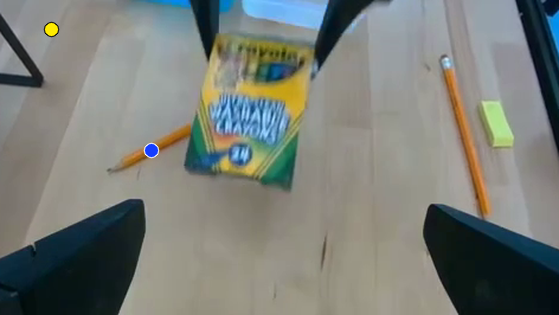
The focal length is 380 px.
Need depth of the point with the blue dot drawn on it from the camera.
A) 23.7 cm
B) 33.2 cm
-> B
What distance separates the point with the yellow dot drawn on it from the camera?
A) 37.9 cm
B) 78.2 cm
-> A
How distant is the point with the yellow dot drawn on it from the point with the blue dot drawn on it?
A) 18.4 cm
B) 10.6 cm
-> A
